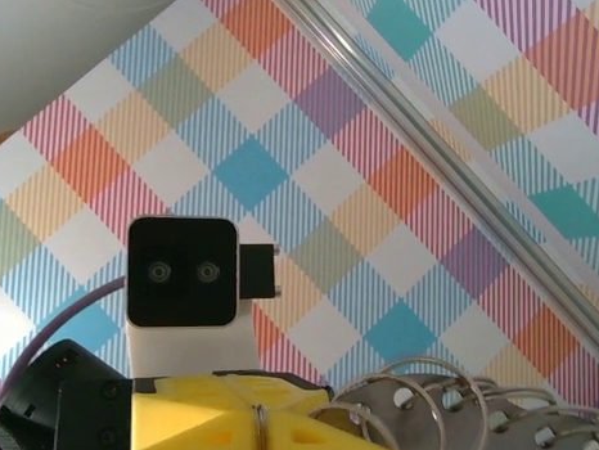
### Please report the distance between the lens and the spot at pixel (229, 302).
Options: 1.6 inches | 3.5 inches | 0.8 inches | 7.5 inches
7.5 inches

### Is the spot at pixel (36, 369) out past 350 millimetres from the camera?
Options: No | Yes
No

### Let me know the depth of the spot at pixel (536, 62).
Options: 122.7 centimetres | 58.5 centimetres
58.5 centimetres

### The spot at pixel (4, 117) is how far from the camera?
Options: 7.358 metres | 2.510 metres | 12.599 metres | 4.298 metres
2.510 metres

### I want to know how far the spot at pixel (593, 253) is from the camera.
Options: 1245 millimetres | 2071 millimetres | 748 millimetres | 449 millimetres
748 millimetres

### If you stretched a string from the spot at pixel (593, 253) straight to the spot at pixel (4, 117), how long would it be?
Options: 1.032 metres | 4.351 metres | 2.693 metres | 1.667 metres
2.693 metres

